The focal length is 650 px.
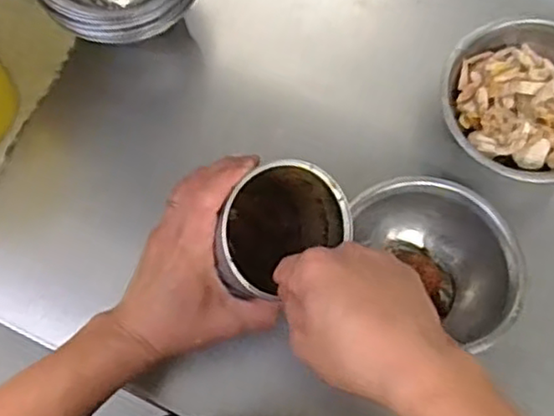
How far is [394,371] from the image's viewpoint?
0.342 meters

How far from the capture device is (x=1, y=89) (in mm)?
572

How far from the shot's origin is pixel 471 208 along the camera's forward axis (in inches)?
21.20

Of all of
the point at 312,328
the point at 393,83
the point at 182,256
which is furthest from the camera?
the point at 393,83

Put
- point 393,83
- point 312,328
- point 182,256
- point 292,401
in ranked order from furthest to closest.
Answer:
point 393,83
point 292,401
point 182,256
point 312,328

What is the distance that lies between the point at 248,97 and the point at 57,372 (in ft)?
1.056

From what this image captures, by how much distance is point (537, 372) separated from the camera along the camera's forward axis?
56.0 centimetres

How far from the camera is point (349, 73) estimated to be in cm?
65.0

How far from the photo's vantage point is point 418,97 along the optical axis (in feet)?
2.147

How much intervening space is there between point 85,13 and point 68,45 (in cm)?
7.5

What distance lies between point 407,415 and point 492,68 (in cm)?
36.4

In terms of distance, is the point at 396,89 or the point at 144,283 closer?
the point at 144,283

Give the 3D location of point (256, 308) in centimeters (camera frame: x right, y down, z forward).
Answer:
(-1.5, 7.4, 47.6)

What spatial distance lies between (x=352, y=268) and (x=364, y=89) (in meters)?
0.314

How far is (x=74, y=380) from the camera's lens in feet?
1.400

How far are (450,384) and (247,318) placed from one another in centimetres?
17.5

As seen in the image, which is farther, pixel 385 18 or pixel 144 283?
pixel 385 18

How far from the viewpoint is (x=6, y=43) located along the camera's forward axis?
0.655m

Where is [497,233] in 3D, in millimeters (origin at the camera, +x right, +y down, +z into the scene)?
(178, 21, 533)

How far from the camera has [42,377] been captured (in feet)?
1.401

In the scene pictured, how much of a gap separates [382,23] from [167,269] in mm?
363

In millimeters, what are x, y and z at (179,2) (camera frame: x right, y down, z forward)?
(-88, -184, 584)

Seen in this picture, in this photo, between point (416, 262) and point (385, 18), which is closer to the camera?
point (416, 262)
